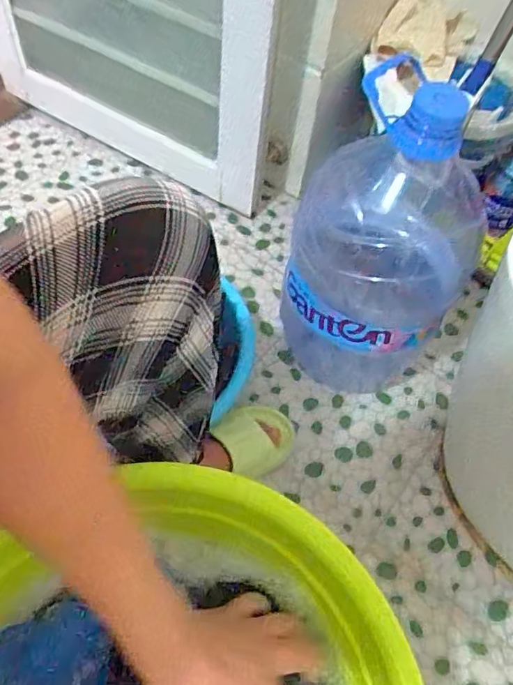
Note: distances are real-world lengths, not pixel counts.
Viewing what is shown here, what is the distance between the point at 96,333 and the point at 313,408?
21.20 inches

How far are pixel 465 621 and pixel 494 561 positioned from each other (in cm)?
9.6

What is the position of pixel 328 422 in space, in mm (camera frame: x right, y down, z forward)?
(114, 126, 836)

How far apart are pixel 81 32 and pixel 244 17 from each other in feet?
1.356

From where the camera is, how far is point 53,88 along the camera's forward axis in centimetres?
112.7

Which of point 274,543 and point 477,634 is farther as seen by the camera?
point 477,634

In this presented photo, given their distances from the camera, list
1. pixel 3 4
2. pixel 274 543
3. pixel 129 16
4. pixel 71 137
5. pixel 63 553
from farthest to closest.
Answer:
pixel 71 137, pixel 3 4, pixel 129 16, pixel 274 543, pixel 63 553

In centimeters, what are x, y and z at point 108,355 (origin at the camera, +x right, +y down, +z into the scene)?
(-10.7, 0.9, 38.3)

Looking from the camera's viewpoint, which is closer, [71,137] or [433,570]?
[433,570]

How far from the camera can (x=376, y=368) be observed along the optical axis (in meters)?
0.880

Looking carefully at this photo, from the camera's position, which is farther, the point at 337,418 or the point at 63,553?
the point at 337,418

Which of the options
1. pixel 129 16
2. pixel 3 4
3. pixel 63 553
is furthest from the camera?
pixel 3 4

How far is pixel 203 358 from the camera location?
1.542 ft

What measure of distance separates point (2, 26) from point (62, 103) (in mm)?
178

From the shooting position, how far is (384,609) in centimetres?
40.7

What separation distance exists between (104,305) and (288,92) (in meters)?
0.790

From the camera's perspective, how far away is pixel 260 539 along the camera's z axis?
455mm

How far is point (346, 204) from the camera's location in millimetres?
756

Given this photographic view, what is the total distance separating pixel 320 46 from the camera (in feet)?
2.809

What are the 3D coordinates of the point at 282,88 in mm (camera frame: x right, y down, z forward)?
(49, -473, 988)

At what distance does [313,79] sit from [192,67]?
0.696 ft

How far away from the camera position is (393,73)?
0.874 metres

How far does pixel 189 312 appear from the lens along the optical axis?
41.3cm
